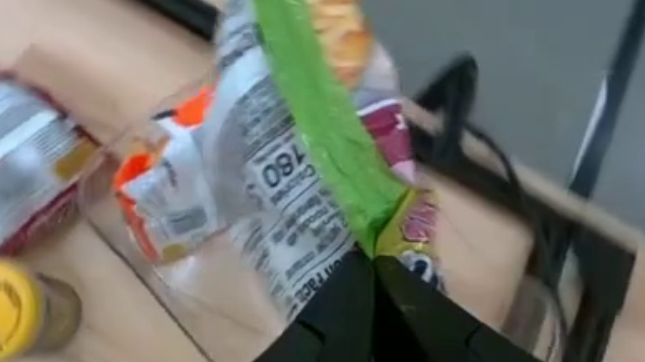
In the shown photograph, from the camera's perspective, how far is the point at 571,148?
152.6cm

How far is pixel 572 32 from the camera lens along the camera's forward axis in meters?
1.64

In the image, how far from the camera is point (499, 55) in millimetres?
1547

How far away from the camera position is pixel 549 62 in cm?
158.5

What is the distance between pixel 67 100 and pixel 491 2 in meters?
1.46

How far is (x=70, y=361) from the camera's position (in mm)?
346

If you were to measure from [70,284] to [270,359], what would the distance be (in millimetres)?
339

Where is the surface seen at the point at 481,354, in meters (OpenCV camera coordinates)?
(0.019, 0.021, 0.065)

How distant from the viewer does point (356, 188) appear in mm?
114

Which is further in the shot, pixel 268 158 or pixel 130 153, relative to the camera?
pixel 130 153

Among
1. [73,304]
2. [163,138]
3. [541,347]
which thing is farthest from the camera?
[541,347]

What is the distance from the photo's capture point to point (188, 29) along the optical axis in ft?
1.40

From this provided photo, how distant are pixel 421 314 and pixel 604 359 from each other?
43.3 centimetres

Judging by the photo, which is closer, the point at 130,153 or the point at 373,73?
the point at 373,73

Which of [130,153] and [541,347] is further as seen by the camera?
[541,347]

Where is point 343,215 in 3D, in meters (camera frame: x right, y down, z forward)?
(0.004, 0.007, 0.115)

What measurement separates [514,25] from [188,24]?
1.39m

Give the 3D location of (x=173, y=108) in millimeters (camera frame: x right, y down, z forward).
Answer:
(-79, -38, 286)

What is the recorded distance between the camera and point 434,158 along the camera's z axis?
421 mm

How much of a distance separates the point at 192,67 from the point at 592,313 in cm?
36.8

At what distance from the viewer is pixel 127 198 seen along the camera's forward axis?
27.8 cm

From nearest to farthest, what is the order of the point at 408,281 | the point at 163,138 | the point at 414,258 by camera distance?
the point at 408,281
the point at 414,258
the point at 163,138

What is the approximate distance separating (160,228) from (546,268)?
0.30 metres
